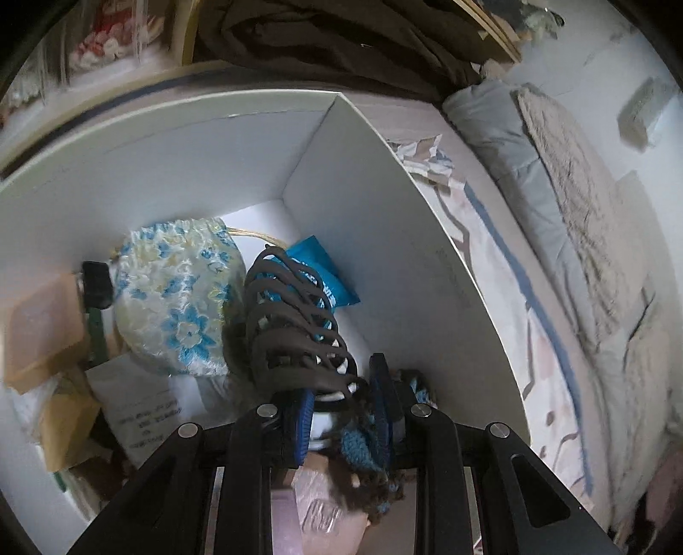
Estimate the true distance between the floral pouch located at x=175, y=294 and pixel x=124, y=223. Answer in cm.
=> 6.6cm
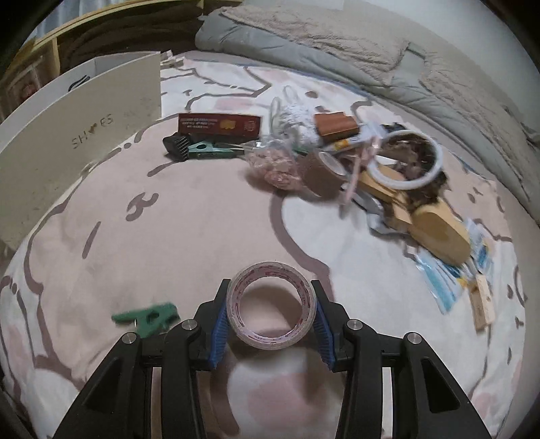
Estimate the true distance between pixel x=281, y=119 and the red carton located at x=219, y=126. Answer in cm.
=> 6.5cm
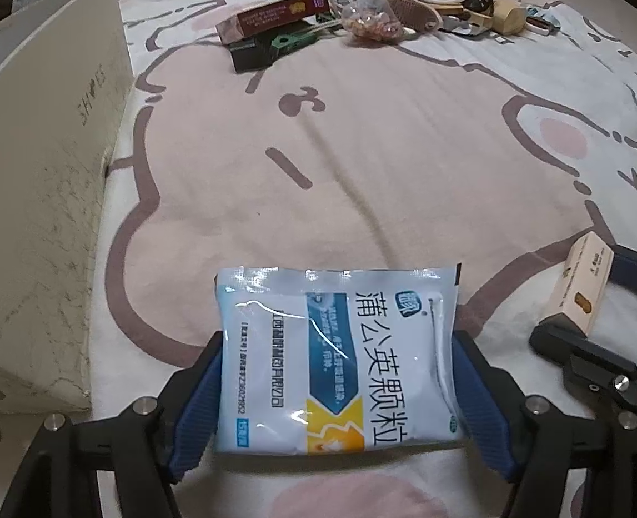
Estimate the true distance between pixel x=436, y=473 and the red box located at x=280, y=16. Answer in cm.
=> 31.1cm
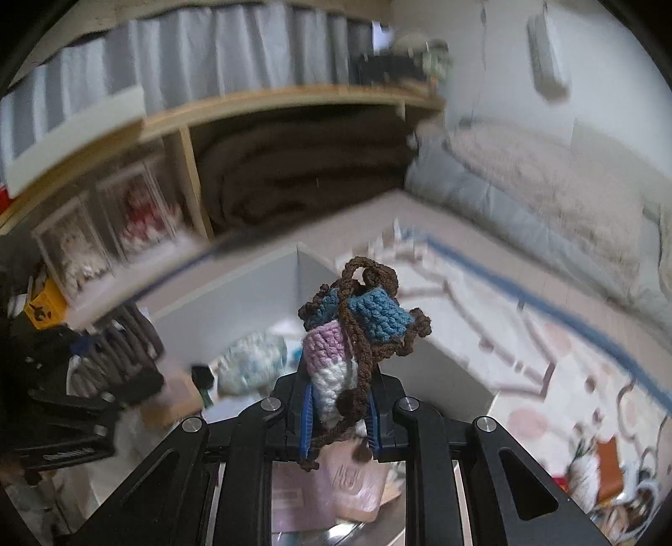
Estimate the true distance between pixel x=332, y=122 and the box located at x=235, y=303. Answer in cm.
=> 45.9cm
